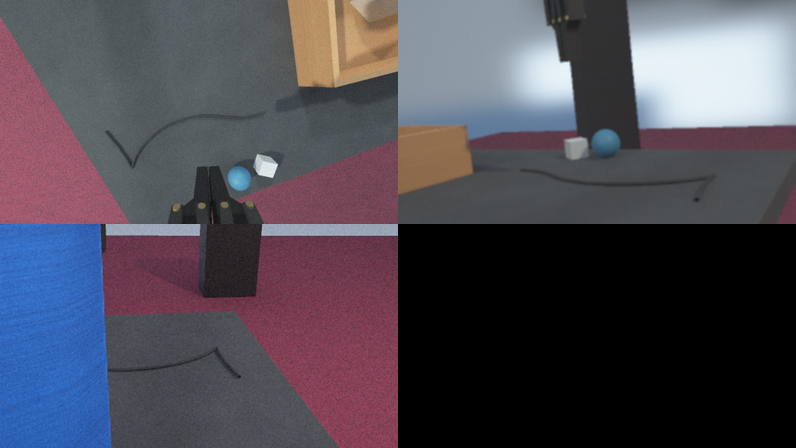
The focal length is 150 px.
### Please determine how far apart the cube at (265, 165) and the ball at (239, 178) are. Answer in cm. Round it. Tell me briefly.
The distance is about 5 centimetres.

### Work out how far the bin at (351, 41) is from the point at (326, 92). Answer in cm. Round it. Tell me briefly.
They're about 9 centimetres apart.

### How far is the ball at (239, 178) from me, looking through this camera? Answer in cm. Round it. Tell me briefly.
Estimated at 26 centimetres.

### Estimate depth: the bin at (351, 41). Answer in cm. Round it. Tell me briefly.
Looks like 25 centimetres.

